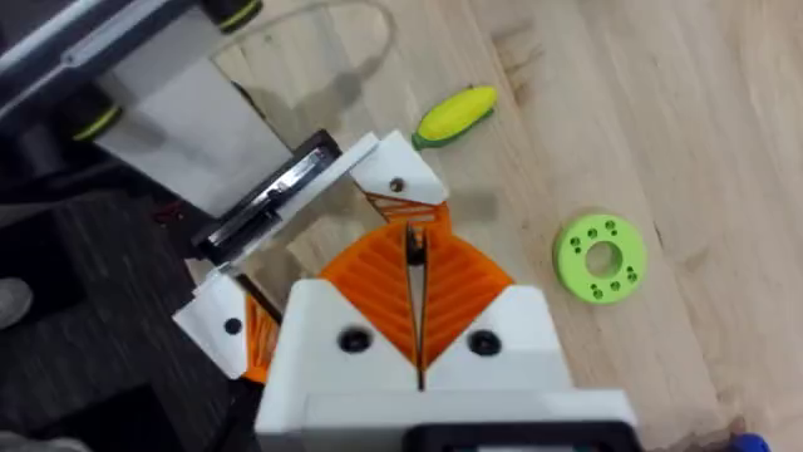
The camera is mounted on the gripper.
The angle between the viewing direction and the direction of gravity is 6°.
